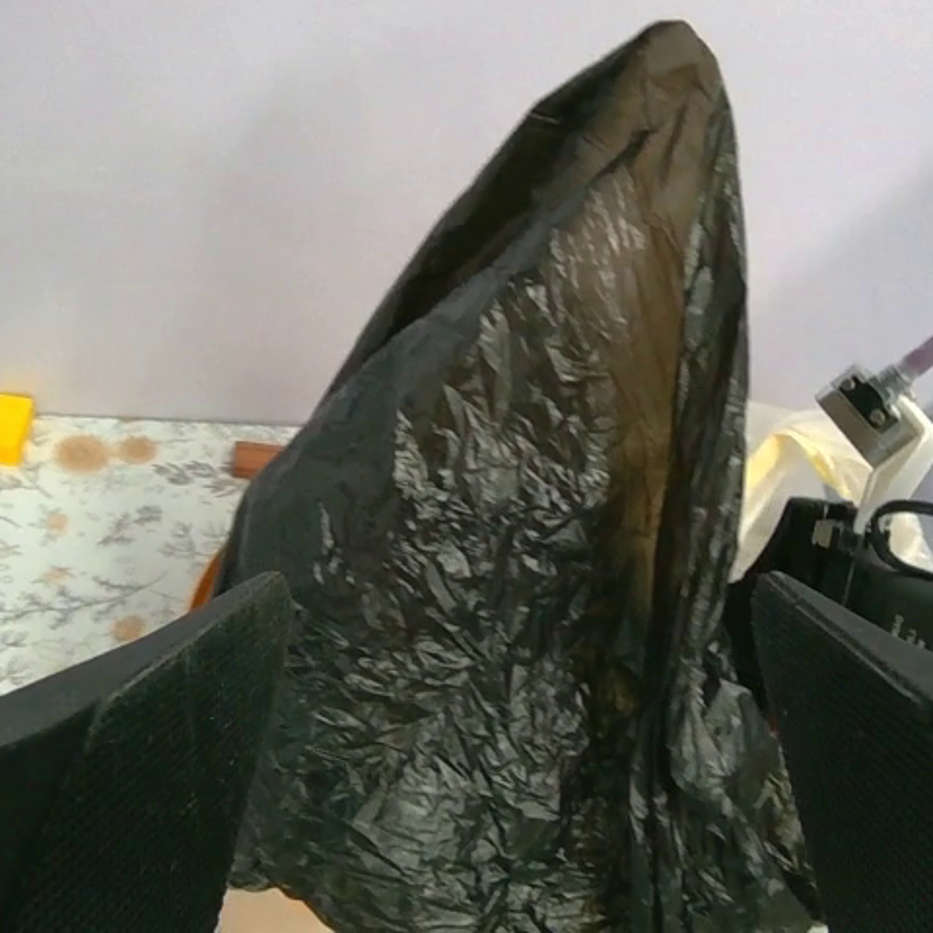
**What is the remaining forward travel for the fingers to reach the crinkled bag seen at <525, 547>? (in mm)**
around 55 mm

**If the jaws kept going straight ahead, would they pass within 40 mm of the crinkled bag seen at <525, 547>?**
no

